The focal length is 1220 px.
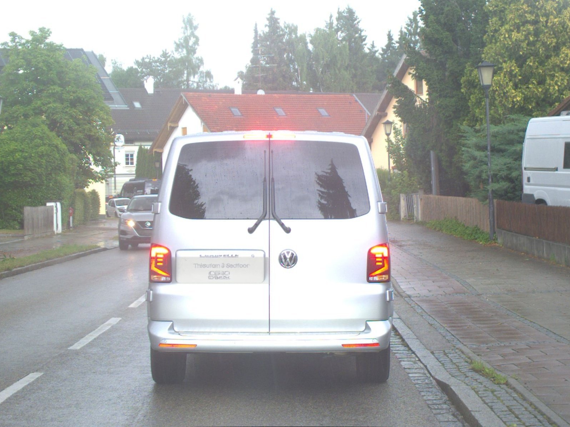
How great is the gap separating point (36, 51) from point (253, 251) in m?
48.1

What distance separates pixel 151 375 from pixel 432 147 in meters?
35.3

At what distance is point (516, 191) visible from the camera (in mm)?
29187

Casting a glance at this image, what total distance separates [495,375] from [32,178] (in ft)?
133

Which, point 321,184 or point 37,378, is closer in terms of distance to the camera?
point 321,184

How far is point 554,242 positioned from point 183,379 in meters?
15.2

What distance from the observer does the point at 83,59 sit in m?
58.5

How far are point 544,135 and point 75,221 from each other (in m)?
28.6

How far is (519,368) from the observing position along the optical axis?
993cm

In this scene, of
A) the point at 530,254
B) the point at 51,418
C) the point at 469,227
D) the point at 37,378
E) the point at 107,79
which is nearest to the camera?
the point at 51,418

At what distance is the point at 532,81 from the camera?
102 feet

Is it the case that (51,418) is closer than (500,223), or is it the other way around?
(51,418)

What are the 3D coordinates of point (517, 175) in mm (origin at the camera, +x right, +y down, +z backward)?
(5513, -883, -28950)

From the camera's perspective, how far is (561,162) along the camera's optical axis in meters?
24.7

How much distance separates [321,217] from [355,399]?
1.30 metres

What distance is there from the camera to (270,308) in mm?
8670

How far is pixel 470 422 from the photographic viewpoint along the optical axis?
8.12 meters

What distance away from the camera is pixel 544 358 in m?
10.6

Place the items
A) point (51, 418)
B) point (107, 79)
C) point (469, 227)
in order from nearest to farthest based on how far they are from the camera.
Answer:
1. point (51, 418)
2. point (469, 227)
3. point (107, 79)

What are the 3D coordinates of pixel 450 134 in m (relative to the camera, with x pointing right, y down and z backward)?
(4.91, -2.32, -36.25)

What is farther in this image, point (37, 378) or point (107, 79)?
point (107, 79)

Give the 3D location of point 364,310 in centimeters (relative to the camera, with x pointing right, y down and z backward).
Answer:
(56, 68, -868)

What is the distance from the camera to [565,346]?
11585 mm
